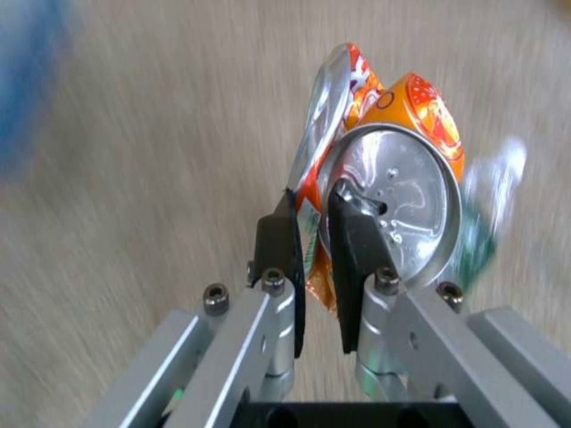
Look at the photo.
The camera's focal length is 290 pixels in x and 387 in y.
Tell me the distance from the viewpoint to the spot at pixel 179,219. In centimetres, please. Tell me briefly.
About 30.7 centimeters.
At what distance from the camera does the crushed can located at 387,178 appear? In centimetres, please. Tell me briefly.
It's roughly 13.4 centimeters from the lens.
Work out how far the spot at pixel 508,259 is from the camera's viewpoint. In centimetres, please. Tell me briefly.
It's roughly 32.0 centimeters from the lens.
the spot at pixel 320,337 further than 50 centimeters from cam
No
Please give distance of the crushed can located at 387,178 from the spot at pixel 179,219. In centimetres, please. Tell me briefly.
roughly 23.6 centimeters
Give me the range from the camera to the spot at pixel 128,230. In centimetres, please. Tell me briefly.
Looks like 29.5 centimeters.
Let me know the depth of the spot at pixel 513,106. In centimetres, please. Tell me briefly.
41.5 centimeters, roughly.
Estimate the camera's range to the spot at pixel 492,62. In centimetres, please. Tell me briefly.
Around 44.9 centimeters.
